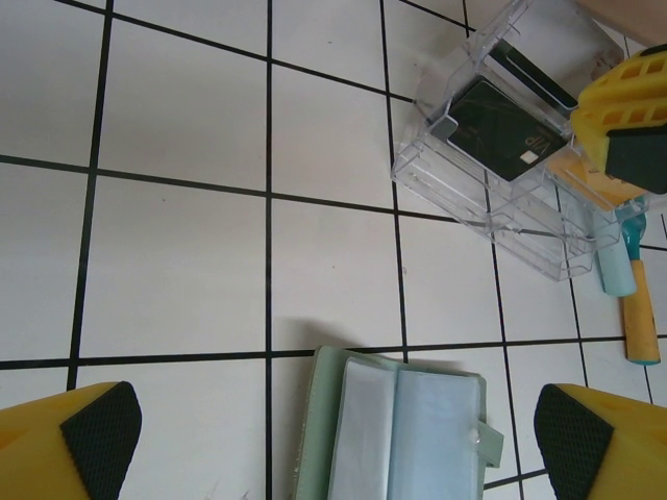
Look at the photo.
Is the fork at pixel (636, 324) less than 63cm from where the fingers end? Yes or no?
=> yes
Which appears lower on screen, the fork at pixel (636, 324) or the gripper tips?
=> the gripper tips
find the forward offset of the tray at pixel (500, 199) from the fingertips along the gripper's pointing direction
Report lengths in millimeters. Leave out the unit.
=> 268
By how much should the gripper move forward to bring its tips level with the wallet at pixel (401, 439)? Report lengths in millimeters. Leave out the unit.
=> 113
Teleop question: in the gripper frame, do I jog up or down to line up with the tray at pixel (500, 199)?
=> down
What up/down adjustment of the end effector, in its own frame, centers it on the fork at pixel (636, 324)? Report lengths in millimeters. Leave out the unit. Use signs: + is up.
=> -166
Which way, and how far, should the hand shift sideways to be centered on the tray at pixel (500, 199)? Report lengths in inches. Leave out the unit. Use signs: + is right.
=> 5.6
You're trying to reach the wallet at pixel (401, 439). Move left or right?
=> right
